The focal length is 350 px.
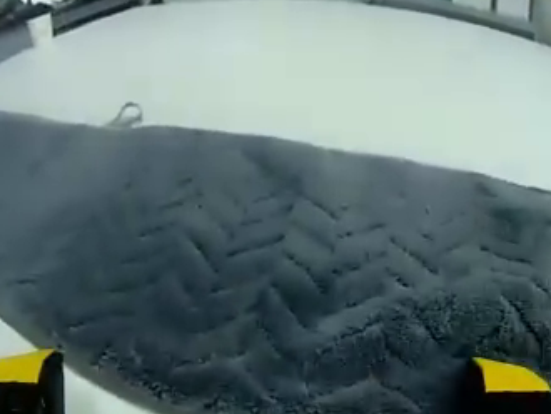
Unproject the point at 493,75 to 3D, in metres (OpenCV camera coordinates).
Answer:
(0.310, -0.181, 0.404)

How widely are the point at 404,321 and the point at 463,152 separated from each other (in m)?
0.172

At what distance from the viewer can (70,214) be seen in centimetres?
18.8

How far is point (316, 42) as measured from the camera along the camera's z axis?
0.487 meters

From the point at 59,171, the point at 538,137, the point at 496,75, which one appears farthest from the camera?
the point at 496,75

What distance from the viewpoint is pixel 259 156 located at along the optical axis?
8.79 inches

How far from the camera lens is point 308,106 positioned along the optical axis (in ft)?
0.999

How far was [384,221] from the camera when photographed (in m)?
0.178

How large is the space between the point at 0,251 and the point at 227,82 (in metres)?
0.276

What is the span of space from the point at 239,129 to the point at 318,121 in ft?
0.212

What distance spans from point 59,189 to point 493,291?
0.263 meters

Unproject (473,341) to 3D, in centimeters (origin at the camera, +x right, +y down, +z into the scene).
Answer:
(8.1, 5.4, 12.0)

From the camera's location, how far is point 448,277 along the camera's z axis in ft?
0.481

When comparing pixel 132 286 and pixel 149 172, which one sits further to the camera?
pixel 149 172

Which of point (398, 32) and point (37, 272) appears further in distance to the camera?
point (398, 32)

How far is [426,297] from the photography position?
13.9 cm

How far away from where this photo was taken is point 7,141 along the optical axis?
0.912 ft

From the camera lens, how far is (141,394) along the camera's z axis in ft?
0.380

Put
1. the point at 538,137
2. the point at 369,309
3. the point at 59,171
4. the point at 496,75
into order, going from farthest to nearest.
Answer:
the point at 496,75 > the point at 538,137 > the point at 59,171 > the point at 369,309

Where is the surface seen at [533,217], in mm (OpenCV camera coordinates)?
(149, 7, 165)

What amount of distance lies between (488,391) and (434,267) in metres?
0.079

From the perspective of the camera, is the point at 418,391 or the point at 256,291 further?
the point at 256,291

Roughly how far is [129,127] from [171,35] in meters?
0.392
